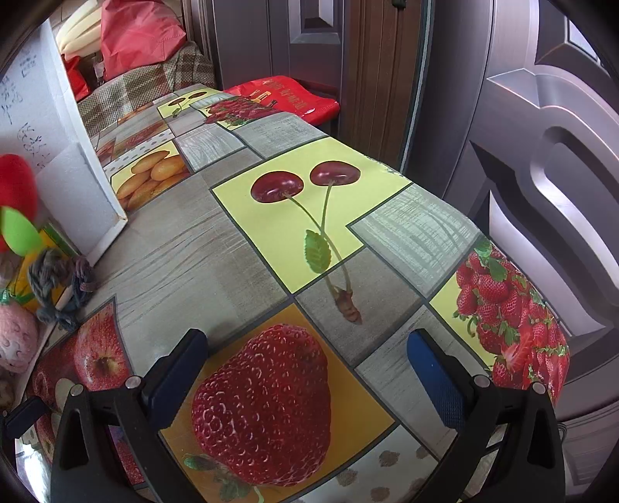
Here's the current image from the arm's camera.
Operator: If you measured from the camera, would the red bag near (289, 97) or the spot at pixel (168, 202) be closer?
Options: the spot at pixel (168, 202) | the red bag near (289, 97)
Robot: the spot at pixel (168, 202)
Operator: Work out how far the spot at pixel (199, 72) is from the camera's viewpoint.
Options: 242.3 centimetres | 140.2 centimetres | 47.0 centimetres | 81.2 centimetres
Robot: 47.0 centimetres
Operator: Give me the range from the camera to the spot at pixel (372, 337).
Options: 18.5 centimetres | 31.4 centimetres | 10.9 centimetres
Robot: 10.9 centimetres
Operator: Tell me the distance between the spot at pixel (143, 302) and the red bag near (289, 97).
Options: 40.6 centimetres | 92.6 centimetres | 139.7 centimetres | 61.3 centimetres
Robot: 61.3 centimetres
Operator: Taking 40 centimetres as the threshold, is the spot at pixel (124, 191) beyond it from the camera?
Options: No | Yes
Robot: No
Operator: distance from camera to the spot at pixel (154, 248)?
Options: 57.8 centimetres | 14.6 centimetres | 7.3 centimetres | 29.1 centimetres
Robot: 14.6 centimetres
